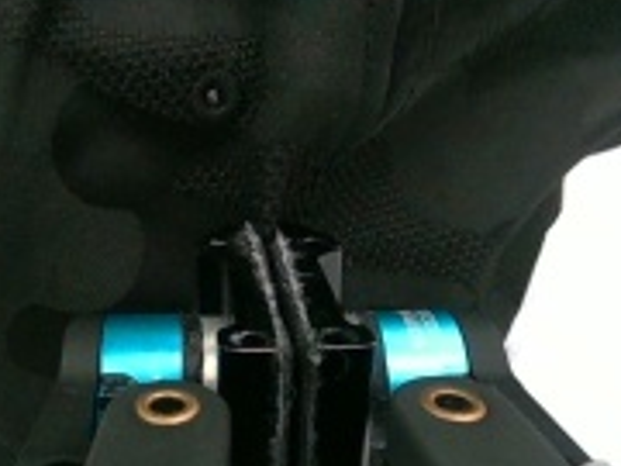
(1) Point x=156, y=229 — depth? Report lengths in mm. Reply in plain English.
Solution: Looking through the camera, point x=156, y=229 is about 96 millimeters away.
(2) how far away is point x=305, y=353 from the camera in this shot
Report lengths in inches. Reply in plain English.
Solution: Point x=305, y=353 lies at roughly 3.3 inches from the camera.
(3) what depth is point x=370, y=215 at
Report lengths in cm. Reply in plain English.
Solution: From the viewpoint of this photo, point x=370, y=215 is 10.5 centimeters away.
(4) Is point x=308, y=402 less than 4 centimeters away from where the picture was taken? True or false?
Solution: False.
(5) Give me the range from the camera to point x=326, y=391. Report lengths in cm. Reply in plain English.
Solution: Measured from the camera, point x=326, y=391 is 8.3 centimeters away.
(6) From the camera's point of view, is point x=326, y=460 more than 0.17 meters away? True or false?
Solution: False.
